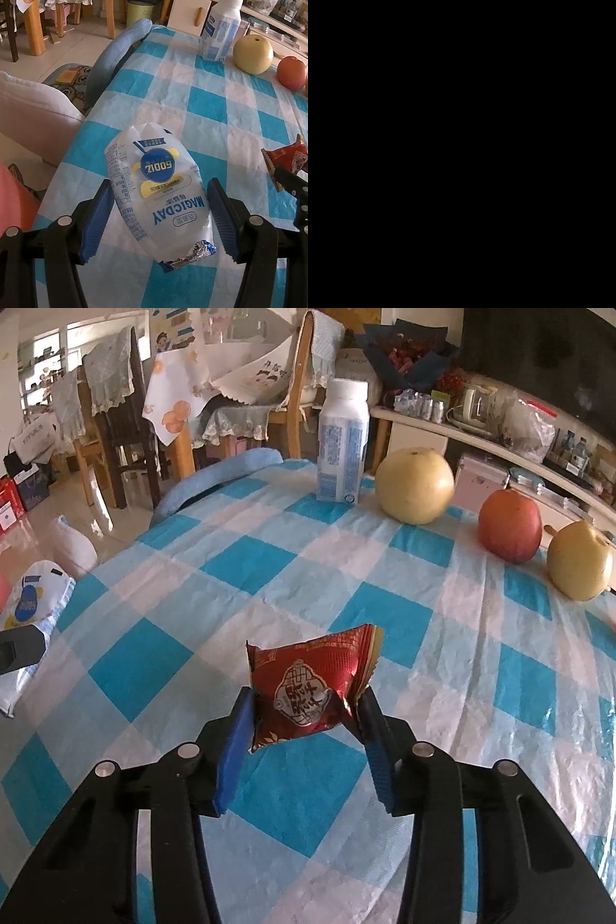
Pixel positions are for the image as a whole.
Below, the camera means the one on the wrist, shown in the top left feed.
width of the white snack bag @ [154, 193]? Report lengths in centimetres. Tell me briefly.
5.3 centimetres or so.

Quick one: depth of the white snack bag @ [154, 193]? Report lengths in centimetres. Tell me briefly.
Close to 10.7 centimetres.

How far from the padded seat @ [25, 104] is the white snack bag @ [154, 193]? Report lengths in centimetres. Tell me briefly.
Straight line: 20.5 centimetres.

